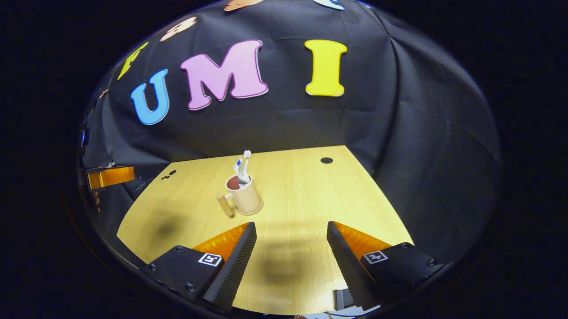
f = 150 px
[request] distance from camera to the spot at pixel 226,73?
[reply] Roughly 16.6 in.
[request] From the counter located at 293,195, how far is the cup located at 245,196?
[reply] Somewhere around 5.9 in.
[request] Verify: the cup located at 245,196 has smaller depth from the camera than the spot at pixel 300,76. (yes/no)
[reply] Yes
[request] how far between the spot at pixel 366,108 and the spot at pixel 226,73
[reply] Estimated: 24.7 in.
